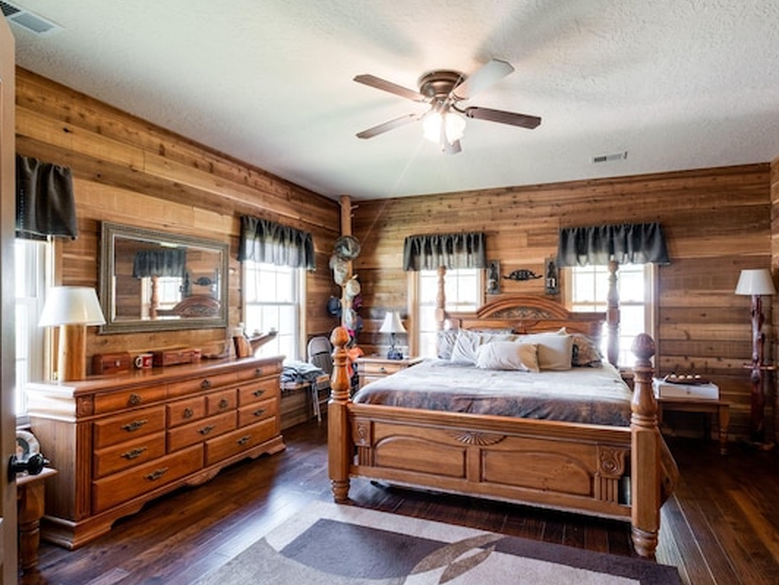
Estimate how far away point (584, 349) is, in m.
4.051
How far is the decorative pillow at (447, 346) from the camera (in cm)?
449.6
